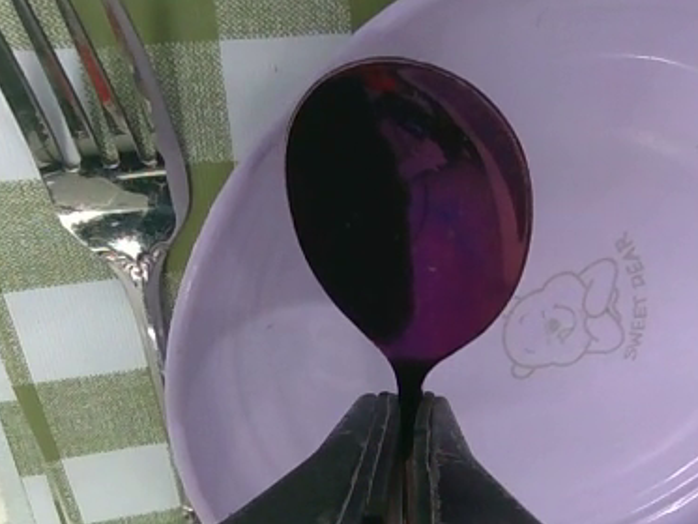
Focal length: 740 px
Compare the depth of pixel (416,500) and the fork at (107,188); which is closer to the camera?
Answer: pixel (416,500)
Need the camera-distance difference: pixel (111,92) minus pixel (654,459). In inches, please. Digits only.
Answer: -3
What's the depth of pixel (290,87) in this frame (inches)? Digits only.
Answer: 6
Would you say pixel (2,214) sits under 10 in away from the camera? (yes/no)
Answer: Yes
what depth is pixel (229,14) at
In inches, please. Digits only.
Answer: 6
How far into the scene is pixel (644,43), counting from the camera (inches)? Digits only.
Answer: 6
